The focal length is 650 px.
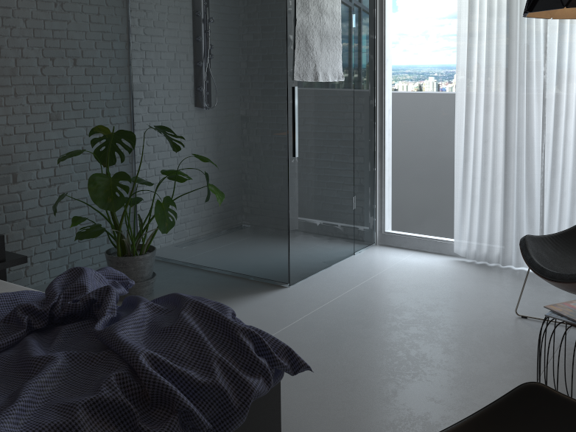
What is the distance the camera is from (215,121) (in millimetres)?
4337

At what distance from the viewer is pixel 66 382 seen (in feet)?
6.00

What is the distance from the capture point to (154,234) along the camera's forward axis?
162 inches

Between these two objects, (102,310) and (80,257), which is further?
(80,257)

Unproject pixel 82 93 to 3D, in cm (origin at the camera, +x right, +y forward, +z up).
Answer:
(-139, 441, 83)

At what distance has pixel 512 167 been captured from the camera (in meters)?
4.39

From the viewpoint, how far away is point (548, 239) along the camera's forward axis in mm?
3605

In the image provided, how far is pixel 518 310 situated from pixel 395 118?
1817 millimetres

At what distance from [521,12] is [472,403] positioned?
2611 mm

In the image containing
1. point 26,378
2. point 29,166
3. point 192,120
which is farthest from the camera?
point 192,120

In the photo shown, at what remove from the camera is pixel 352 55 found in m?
4.56

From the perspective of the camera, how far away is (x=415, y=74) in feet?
15.7

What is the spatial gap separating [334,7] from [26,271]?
2.64 meters

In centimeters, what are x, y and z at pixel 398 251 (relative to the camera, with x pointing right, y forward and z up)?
(84, 497, -27)

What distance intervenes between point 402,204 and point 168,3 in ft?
7.54

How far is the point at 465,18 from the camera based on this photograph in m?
4.36

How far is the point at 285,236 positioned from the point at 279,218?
4.6 inches

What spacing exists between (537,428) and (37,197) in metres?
3.39

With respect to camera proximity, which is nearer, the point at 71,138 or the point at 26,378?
the point at 26,378

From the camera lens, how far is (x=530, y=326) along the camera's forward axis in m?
3.52

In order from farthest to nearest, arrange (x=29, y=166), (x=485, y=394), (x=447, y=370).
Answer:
(x=29, y=166)
(x=447, y=370)
(x=485, y=394)

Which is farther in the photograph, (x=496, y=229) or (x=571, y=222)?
(x=496, y=229)

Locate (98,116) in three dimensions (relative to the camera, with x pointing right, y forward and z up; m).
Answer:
(-1.32, 4.55, 0.70)
